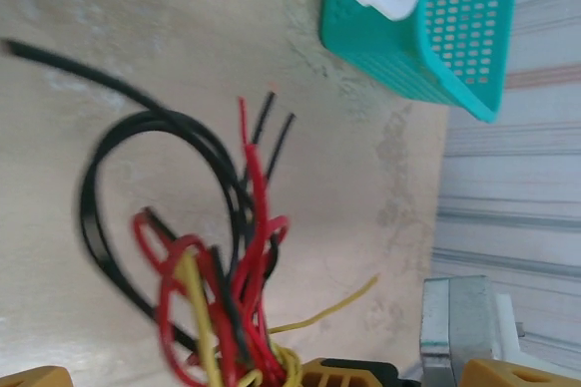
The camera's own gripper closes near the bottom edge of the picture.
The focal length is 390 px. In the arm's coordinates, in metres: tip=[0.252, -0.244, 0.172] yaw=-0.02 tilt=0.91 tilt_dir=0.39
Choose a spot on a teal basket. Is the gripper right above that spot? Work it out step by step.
Teal basket: pixel (436, 67)
Spot straight below the gripper: (24, 277)
Offset right in the picture ≈ 0.251 m
Offset up in the picture ≈ 0.136 m
Picture right, in the arm's axes = (cos(yaw), sin(yaw)) = (cos(-0.02), sin(-0.02)) = (1.000, -0.020)
Picture up, in the arm's axes = (-sin(yaw), cos(yaw)) = (0.020, 1.000)
Move = offset right × picture right + offset up × picture up = 0.251 × (1.000, -0.020) + 0.136 × (0.020, 1.000) = (0.254, 0.131) m
Target = tip + move = (0.252, -0.244) + (0.254, 0.131) = (0.506, -0.113) m
Distance to move = √(0.254² + 0.131²) = 0.286 m
Lined up (within 0.02 m)? 0.286 ≥ 0.02, so no
